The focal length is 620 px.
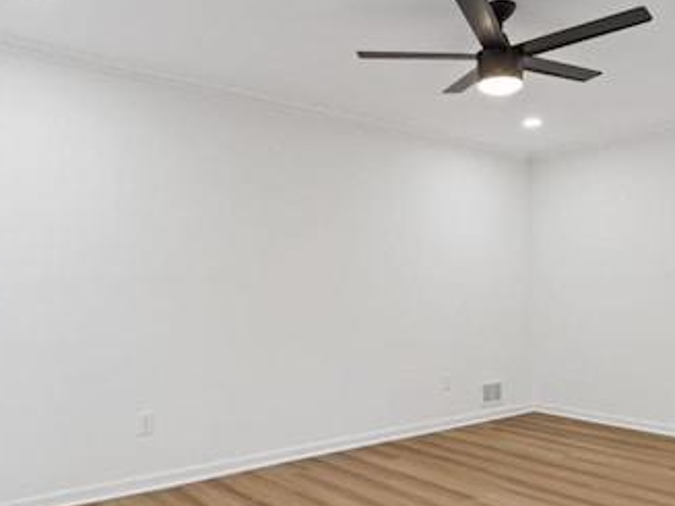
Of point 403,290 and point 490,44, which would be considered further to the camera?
point 403,290

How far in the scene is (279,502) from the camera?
362 centimetres

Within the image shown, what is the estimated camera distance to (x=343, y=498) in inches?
144

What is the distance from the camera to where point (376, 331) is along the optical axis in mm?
5110

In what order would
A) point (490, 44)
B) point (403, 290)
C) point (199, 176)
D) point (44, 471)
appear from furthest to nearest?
point (403, 290) > point (199, 176) > point (44, 471) > point (490, 44)

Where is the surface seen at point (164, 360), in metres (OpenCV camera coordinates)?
(-1.10, 0.71, 4.09)

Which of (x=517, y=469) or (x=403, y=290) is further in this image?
(x=403, y=290)

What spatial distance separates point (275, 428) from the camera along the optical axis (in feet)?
14.8

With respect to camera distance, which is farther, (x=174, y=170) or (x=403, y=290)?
(x=403, y=290)

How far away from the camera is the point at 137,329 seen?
13.2 ft

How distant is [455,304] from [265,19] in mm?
3202

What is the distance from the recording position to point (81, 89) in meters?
3.97

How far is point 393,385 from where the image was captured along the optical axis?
5.18 metres

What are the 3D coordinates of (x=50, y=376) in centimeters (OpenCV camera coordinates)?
(-165, 73, 373)

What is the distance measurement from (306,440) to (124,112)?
261cm

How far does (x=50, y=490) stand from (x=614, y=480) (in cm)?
348

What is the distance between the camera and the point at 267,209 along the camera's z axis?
15.1 feet

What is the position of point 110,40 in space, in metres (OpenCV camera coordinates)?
(-1.25, -1.17, 3.70)

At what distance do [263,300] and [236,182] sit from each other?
854mm

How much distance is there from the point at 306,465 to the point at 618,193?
12.2 feet

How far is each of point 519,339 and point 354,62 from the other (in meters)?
3.49

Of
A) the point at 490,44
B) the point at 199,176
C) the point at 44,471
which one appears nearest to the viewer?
the point at 490,44

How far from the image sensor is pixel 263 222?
4574 mm
